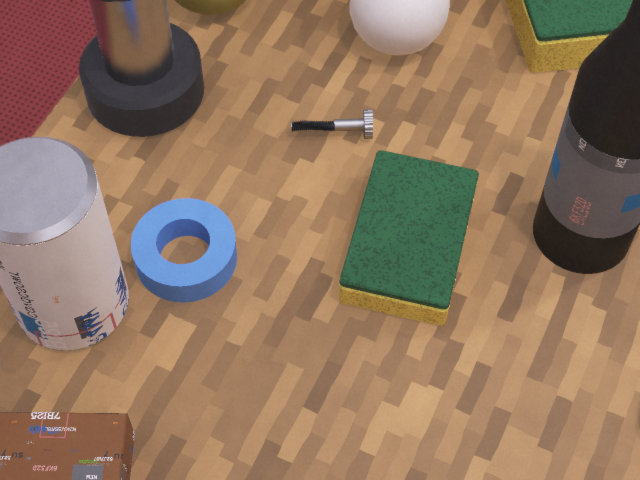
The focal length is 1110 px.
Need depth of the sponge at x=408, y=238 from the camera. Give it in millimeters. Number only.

650

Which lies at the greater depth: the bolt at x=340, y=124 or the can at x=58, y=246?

bolt

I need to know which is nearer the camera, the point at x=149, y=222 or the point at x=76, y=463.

point at x=76, y=463

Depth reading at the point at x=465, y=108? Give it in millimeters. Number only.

737

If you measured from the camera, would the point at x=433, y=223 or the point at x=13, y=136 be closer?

point at x=433, y=223

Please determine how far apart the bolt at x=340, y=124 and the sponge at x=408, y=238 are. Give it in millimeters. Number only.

104

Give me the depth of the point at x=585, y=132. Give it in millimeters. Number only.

573

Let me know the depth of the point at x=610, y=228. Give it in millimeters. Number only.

626

